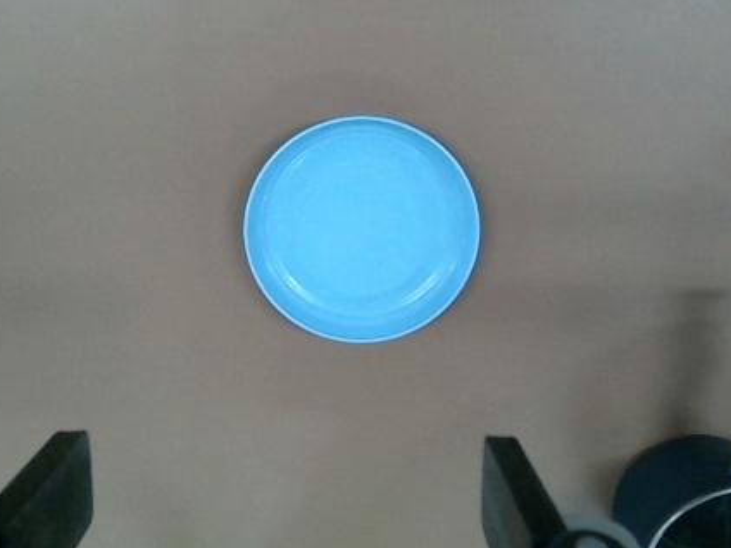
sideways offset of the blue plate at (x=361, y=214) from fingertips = 3.5cm right.
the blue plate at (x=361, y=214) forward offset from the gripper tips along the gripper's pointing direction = 41.6cm.
